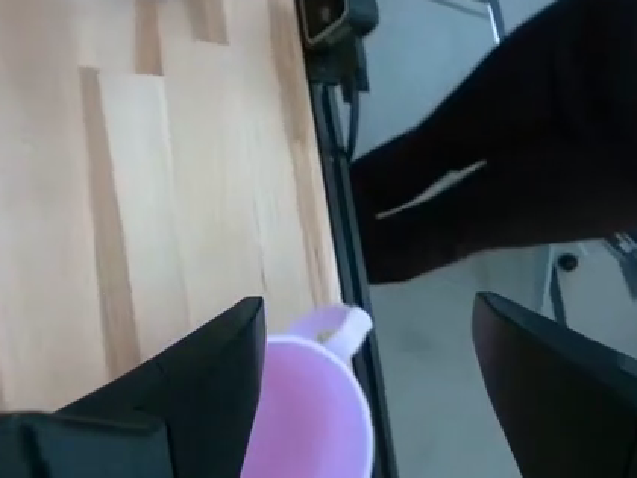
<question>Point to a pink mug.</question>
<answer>x=310, y=418</answer>
